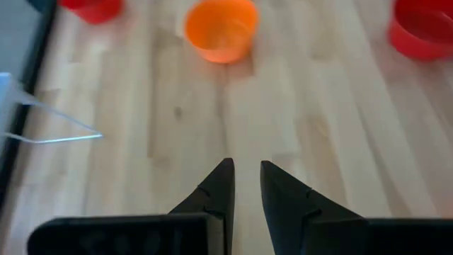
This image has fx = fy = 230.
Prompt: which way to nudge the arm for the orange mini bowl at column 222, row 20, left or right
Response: Left for the orange mini bowl at column 222, row 20.

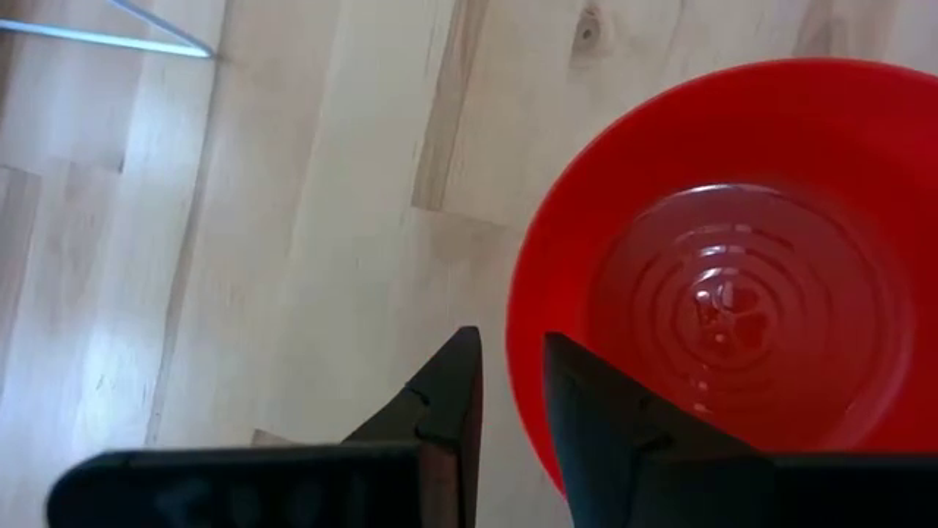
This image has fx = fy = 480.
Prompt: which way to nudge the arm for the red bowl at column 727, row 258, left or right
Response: Right for the red bowl at column 727, row 258.

